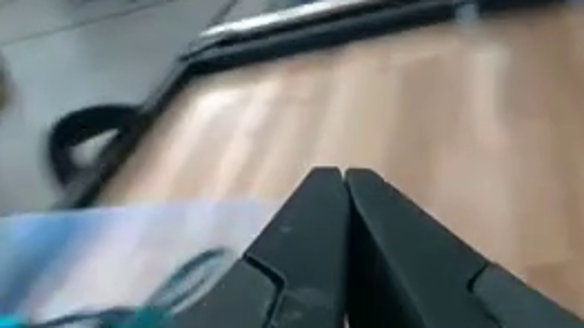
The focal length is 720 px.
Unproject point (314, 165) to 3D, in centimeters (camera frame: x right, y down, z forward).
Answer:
(1.6, 0.0, 54.3)

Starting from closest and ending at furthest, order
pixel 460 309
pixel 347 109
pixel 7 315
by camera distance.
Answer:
pixel 460 309, pixel 7 315, pixel 347 109

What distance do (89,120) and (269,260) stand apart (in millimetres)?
628

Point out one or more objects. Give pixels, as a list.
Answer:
- clear bin (78, 284)

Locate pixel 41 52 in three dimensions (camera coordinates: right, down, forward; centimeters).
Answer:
(-179.2, -80.2, 503.9)

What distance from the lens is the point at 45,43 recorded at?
17.021 feet

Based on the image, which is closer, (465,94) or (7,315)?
(7,315)

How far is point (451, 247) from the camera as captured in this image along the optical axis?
0.081 meters

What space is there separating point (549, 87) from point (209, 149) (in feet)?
0.927

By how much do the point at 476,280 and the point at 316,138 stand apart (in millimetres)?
508

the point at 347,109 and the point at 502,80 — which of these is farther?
the point at 347,109

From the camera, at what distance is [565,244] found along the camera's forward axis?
37.7 centimetres

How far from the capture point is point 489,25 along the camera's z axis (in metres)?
0.680

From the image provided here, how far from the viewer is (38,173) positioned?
3145mm

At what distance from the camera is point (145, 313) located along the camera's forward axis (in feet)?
1.201

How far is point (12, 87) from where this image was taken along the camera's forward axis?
4.538 m

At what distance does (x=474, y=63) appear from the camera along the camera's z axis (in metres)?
0.613

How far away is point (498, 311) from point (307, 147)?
0.504m
